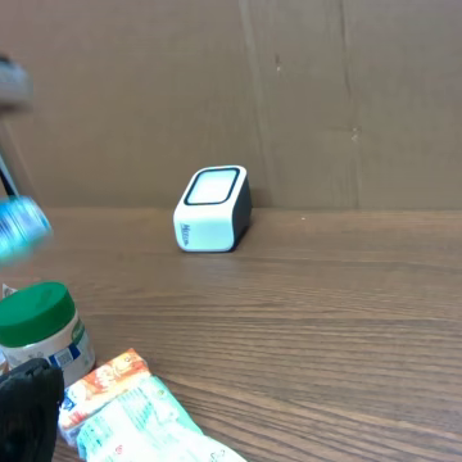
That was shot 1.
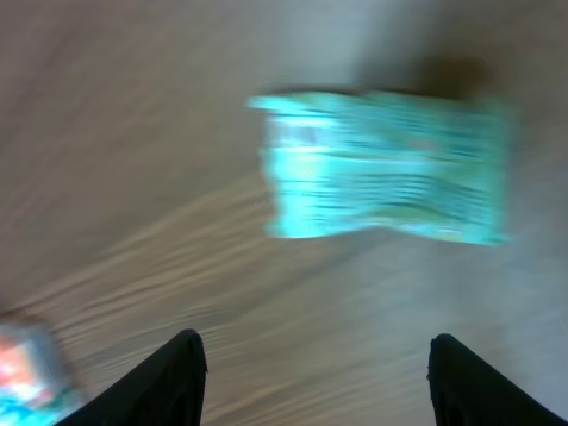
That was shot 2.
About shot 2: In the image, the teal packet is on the right.
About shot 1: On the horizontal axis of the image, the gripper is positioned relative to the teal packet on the right.
